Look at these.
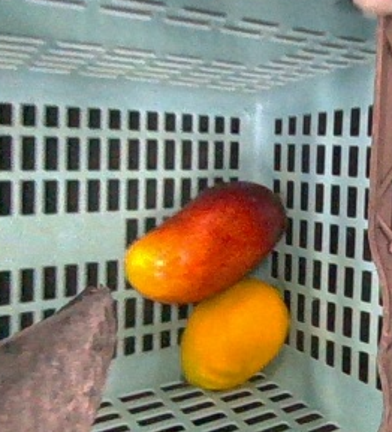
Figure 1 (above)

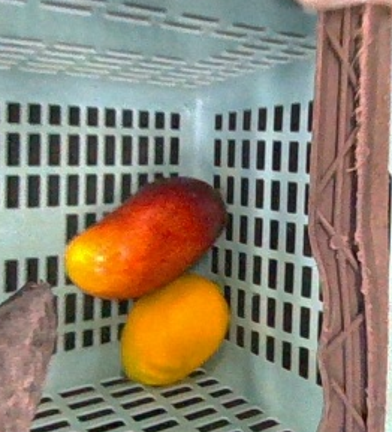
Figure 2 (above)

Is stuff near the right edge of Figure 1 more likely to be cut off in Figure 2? no
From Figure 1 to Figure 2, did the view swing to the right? yes
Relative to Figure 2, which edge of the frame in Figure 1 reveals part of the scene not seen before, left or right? left
